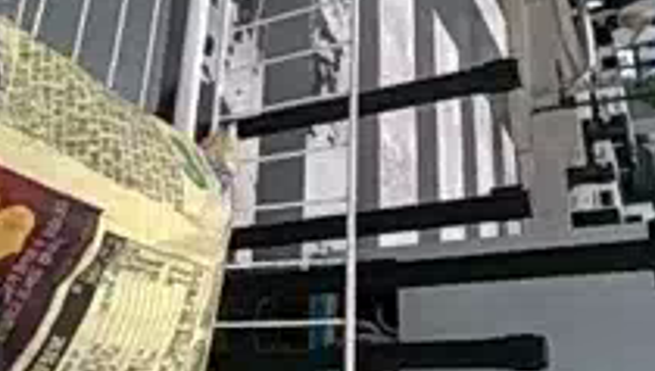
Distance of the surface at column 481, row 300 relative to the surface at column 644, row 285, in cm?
approx. 41.3 centimeters
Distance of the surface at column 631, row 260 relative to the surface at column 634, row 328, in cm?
approx. 81.7 centimeters
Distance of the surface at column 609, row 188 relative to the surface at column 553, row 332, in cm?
approx. 762.5 centimeters
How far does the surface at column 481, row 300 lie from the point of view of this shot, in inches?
approx. 80.0 inches
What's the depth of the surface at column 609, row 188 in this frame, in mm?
approx. 8966 millimeters
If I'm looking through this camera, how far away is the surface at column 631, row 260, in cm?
approx. 111.6 centimeters
